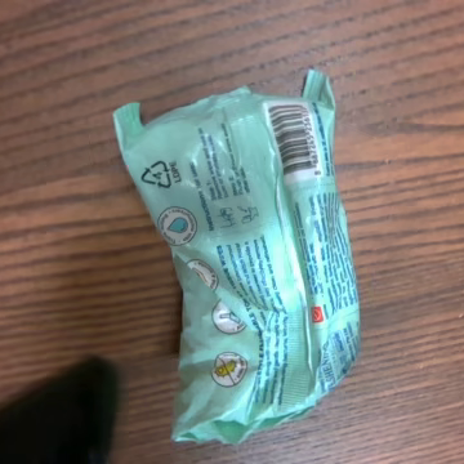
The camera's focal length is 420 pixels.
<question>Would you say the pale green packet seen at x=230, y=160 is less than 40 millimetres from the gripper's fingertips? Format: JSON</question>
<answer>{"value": false}</answer>
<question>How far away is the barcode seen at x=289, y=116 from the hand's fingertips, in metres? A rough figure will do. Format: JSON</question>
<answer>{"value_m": 0.09}</answer>
